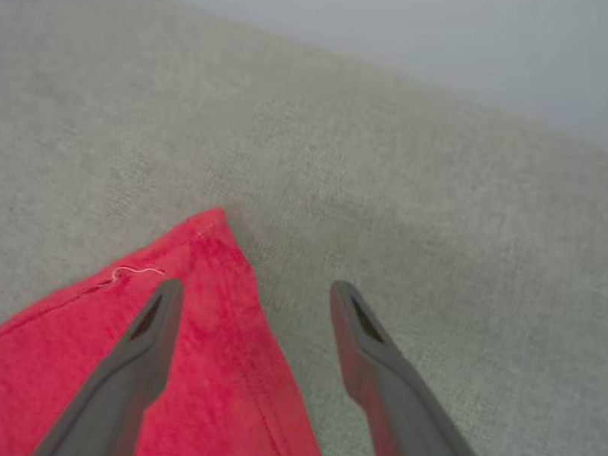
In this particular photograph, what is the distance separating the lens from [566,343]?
0.187 metres

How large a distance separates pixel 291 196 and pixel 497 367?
4.82 inches

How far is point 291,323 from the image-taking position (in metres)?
0.174

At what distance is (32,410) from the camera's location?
14.6 centimetres

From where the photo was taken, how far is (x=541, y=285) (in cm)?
19.5

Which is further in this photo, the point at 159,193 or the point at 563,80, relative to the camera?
the point at 563,80

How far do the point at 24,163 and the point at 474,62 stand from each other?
15.67 inches

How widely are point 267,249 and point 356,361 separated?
0.334ft

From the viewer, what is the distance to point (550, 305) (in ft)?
0.632

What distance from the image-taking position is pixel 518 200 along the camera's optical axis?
21.0 centimetres

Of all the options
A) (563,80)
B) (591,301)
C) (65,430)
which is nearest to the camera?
(65,430)

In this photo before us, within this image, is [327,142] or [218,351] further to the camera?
[327,142]

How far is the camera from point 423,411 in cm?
7.1

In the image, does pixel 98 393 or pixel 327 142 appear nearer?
pixel 98 393

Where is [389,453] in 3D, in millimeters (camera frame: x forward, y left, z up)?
(69, -15, -41)

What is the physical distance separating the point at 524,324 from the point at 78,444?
7.54 inches

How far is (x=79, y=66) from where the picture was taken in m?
0.208

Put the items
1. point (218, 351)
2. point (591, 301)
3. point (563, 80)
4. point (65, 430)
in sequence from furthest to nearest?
point (563, 80) → point (591, 301) → point (218, 351) → point (65, 430)

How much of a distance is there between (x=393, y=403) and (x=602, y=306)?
0.175m

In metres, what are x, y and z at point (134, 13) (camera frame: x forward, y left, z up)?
(0.224, 0.108, 0.138)

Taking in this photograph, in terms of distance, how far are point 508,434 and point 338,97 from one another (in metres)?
0.184

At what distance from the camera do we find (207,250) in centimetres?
17.4

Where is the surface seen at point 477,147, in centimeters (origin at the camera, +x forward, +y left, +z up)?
(21.8, -9.4, 4.4)
